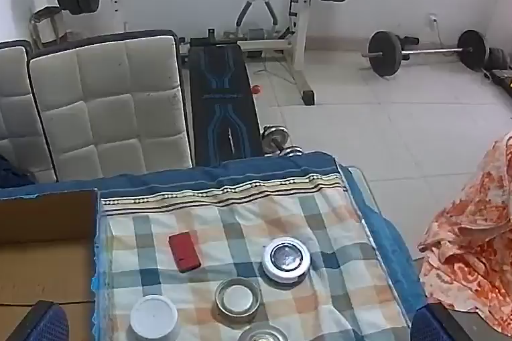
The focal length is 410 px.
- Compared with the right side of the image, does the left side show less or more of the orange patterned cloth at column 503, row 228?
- less
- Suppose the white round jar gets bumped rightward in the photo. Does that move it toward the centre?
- yes
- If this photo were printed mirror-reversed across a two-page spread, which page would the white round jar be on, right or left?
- right
